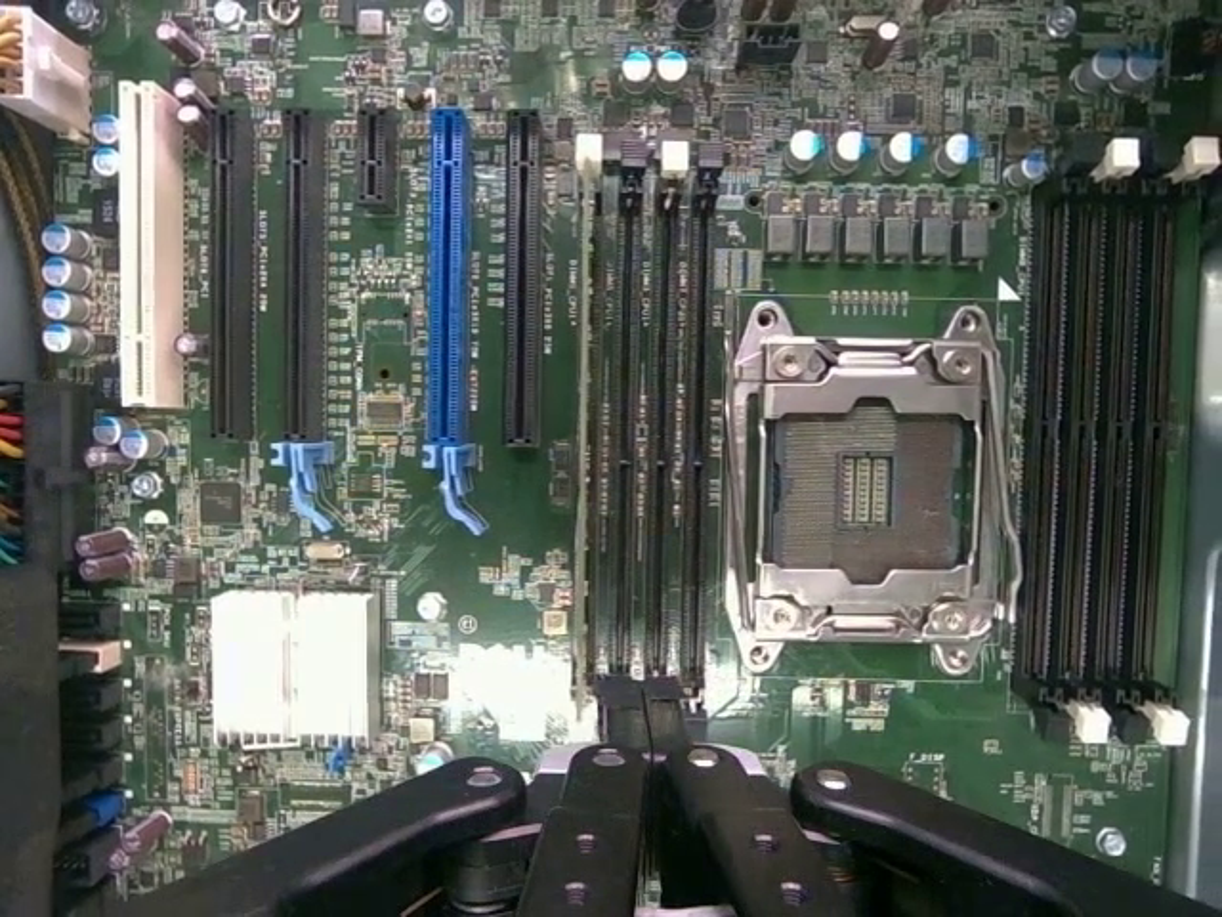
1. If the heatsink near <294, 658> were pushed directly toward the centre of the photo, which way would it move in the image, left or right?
right
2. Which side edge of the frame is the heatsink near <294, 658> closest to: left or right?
left
